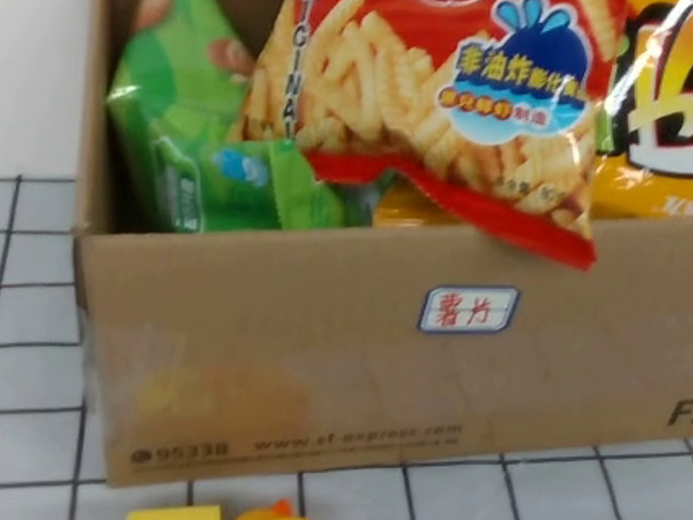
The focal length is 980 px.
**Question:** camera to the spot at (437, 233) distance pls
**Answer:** Depth: 35.4 cm.

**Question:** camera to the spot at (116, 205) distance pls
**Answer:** Depth: 43.3 cm.

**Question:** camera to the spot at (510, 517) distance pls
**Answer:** Depth: 44.9 cm.

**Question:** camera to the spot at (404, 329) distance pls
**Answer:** Depth: 38.4 cm.

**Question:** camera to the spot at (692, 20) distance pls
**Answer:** Depth: 39.9 cm.

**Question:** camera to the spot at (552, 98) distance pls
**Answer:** Depth: 33.8 cm.

